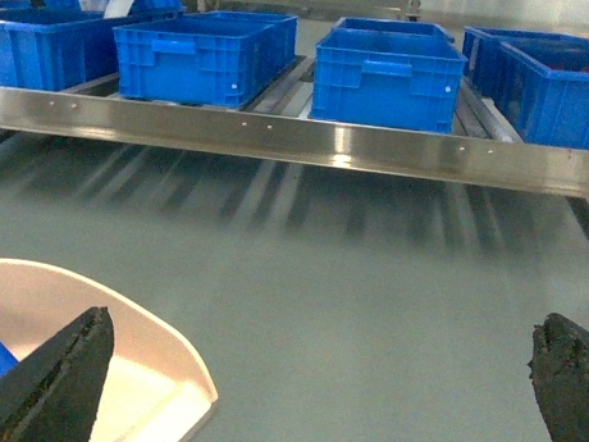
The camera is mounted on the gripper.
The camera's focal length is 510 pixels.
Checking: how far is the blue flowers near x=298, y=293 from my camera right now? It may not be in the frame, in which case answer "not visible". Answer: not visible
How much distance separates the camera from point x=438, y=137? Answer: 43.2 in
Work out how much farther point x=377, y=145 lies from the camera than point x=81, y=292 does. Answer: 33.1 in
Find a low steel shelf. Give the pixel, then the depth in inches. It may not be in the frame, in which case answer "not visible". Answer: x=368, y=146, 44.5 in
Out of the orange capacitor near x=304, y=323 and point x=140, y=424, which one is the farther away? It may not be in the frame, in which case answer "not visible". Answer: not visible
